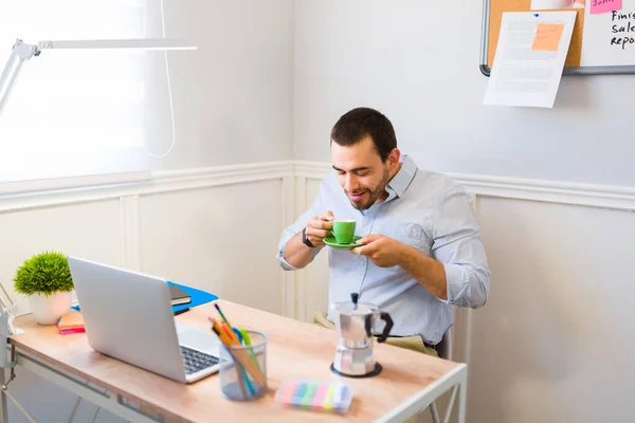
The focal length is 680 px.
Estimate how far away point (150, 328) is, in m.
1.464
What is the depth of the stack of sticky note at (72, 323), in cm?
171.0
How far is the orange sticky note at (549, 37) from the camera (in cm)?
205.9
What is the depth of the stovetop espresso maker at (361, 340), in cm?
142.1
